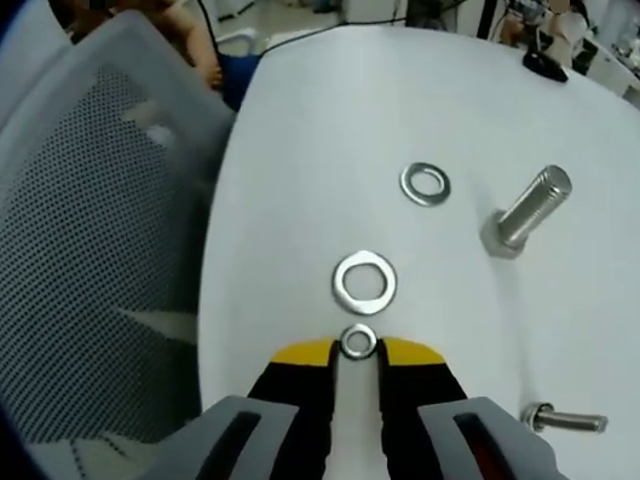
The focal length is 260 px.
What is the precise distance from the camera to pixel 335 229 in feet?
0.509

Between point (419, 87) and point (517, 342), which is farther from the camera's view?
point (419, 87)

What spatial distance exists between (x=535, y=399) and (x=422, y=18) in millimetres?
2469

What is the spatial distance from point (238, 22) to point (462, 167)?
4231 mm

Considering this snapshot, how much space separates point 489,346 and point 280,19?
3.765 metres

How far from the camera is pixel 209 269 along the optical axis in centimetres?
15.3

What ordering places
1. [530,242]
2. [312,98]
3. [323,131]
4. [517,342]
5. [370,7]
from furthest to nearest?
[370,7], [312,98], [323,131], [530,242], [517,342]

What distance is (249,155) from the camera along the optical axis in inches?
7.58

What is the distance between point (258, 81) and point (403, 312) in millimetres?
275

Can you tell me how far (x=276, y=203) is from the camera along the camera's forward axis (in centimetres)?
16.8

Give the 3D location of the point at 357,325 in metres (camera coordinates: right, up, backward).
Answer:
(0.019, -0.045, -0.128)

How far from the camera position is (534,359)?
10.1cm

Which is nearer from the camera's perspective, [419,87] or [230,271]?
[230,271]

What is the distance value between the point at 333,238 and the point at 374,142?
0.087 metres

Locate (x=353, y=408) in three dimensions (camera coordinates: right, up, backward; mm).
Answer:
(15, -86, -110)

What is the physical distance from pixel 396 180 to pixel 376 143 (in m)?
0.039

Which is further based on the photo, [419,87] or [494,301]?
[419,87]

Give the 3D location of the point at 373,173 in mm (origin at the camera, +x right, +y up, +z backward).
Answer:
(36, 46, -170)

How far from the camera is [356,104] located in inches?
8.15

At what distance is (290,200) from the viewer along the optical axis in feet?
0.553

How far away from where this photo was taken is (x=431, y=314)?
0.125 m

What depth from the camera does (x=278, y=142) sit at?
19.5 centimetres

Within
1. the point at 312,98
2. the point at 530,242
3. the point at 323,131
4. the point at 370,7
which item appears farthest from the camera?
the point at 370,7
